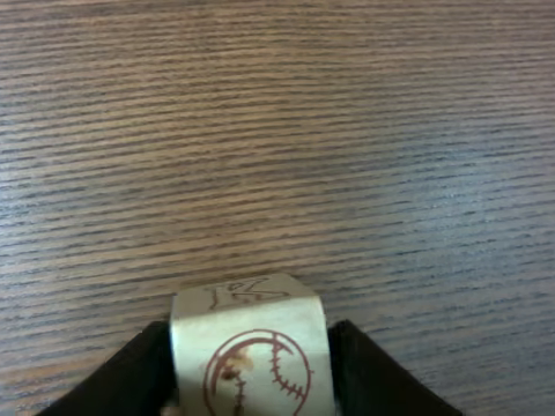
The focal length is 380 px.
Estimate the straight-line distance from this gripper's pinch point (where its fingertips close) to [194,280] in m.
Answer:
0.022

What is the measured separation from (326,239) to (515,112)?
75 mm

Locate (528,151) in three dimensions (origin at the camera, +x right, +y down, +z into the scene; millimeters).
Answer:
(81, -18, 125)

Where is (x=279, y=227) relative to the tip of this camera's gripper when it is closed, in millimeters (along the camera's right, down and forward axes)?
(7, -29, 12)

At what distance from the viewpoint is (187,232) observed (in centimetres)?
10.1

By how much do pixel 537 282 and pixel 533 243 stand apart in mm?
13

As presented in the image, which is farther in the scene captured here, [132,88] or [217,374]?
[132,88]

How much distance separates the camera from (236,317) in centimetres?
7.6

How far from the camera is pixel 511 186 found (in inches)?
4.88

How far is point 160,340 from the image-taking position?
0.085m

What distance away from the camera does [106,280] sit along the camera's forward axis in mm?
97

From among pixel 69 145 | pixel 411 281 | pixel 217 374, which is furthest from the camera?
pixel 411 281

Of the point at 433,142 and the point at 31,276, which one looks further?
the point at 433,142

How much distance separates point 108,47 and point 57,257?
0.057m

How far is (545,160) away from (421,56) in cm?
5.4

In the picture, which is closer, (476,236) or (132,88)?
(132,88)

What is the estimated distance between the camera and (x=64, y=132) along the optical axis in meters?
0.094

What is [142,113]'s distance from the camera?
9.8 centimetres

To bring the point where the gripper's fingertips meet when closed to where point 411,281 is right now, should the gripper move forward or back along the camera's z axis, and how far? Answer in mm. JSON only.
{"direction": "forward", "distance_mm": 22}

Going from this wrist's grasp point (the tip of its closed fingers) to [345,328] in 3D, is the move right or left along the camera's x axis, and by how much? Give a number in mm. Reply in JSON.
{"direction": "right", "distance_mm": 23}

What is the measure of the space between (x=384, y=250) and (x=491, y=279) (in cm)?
3.9

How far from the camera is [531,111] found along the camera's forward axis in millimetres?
125

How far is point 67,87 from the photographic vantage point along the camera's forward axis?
94mm

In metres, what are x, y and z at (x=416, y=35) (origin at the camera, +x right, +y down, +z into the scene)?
(0.042, -0.052, 0.116)

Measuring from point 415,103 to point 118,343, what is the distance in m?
0.110

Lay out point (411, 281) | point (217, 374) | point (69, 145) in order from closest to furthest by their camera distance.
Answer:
point (217, 374)
point (69, 145)
point (411, 281)

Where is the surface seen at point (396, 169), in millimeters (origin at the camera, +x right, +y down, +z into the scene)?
(35, -12, 115)
